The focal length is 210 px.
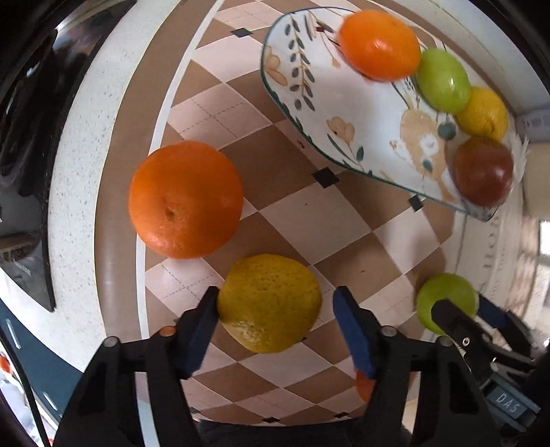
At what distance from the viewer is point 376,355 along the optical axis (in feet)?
0.204

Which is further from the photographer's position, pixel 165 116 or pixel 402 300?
pixel 402 300

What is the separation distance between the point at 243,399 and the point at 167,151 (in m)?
0.208

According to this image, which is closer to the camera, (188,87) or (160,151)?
(160,151)

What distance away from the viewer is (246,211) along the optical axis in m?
0.134

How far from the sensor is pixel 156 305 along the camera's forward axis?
0.135 metres

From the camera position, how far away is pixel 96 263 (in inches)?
4.92

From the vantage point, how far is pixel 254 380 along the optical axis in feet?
0.494

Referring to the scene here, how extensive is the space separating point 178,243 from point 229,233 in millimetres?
28

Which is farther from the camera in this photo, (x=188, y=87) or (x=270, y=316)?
(x=188, y=87)

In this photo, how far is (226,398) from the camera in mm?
151

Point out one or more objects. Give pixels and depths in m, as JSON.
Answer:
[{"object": "loose orange", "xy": [186, 200], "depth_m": 0.084}, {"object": "dimpled yellow citrus", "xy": [269, 302], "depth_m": 0.092}]

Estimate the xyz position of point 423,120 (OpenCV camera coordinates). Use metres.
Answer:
(0.128, -0.098, 0.130)

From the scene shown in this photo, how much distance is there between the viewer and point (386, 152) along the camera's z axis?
0.128 metres

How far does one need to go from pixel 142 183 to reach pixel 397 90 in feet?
0.642

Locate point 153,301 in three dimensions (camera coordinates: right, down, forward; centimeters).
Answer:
(-9.3, 5.2, 13.4)

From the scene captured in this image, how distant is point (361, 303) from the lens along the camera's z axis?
5.93 inches

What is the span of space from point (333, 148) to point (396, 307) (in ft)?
0.467
